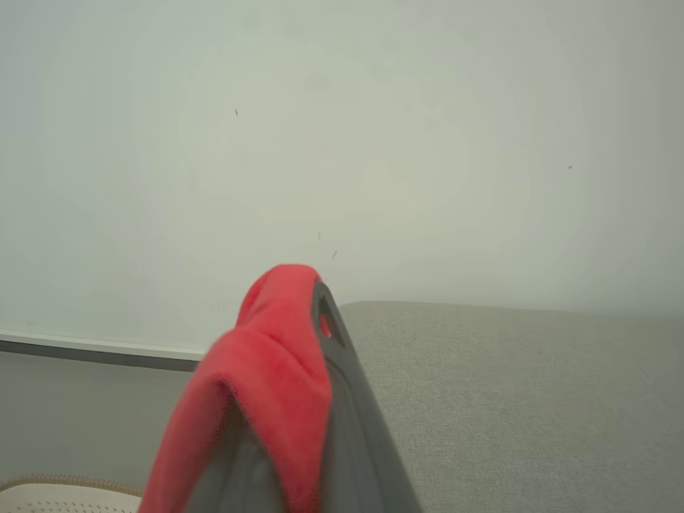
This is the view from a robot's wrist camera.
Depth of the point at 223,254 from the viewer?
Around 63.1 centimetres
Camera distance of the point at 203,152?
Around 56.3 centimetres
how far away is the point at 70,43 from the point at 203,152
Around 25.0 centimetres
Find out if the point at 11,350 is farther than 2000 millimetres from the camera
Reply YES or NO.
NO
